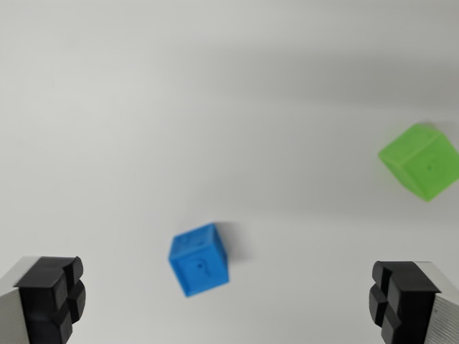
which way does the blue block at pixel (198, 259) need to move to get to the green plastic cube at pixel (423, 159)? left or right?
Answer:
right
Is the 0.03 m finger gap too small to fit the blue block at pixel (198, 259)?
Answer:
Yes
With the blue block at pixel (198, 259) as the fixed target, is the green plastic cube at pixel (423, 159) moved down or up in the image?
Answer:
down
